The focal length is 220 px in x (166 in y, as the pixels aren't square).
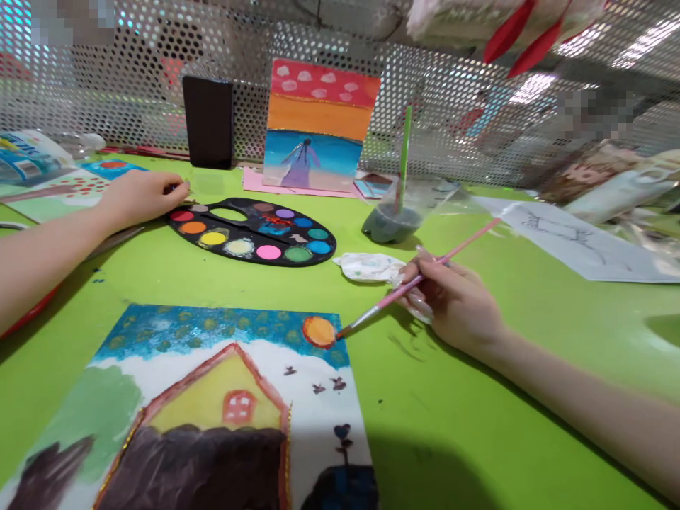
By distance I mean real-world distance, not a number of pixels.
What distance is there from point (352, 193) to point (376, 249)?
0.189 metres

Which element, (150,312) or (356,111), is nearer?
(150,312)

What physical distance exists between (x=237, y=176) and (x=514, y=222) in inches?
21.35

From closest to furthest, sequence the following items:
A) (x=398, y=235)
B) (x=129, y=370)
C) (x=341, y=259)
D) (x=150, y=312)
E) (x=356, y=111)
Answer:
(x=129, y=370), (x=150, y=312), (x=341, y=259), (x=398, y=235), (x=356, y=111)

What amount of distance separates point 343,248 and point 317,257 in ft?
0.163

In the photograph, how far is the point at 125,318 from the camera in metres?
0.138

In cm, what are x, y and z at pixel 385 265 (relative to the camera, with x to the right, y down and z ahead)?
(4.7, 1.5, 26.7)

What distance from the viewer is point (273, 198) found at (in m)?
0.343

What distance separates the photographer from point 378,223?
0.321m

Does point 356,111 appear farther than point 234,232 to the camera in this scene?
Yes

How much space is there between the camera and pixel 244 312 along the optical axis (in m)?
0.179

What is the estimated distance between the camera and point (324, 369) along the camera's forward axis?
0.548 feet

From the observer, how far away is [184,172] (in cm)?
34.2

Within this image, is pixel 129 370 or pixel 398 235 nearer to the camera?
pixel 129 370

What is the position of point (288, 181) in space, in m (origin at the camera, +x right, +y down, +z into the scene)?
(-0.092, -0.176, 0.387)

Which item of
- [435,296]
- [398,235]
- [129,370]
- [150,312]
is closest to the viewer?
[129,370]

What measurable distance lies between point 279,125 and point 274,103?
38mm

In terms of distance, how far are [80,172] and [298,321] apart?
0.418 m

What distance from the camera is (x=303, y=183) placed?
0.399 m

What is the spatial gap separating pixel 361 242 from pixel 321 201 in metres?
0.126

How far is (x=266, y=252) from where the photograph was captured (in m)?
0.241

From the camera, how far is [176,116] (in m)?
0.338

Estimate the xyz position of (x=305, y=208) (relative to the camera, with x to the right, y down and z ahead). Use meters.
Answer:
(-0.055, -0.098, 0.345)
